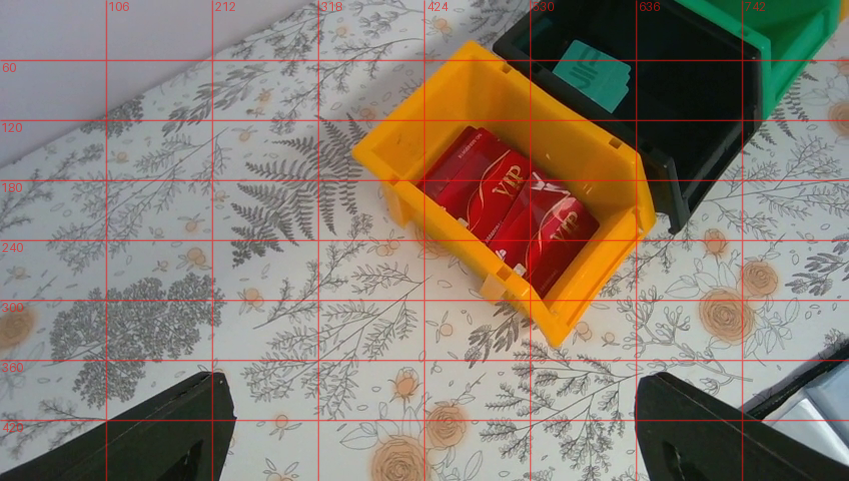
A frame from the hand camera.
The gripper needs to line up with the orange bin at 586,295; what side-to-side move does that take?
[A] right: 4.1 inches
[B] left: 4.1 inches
A
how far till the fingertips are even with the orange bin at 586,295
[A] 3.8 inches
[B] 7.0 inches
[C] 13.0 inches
B
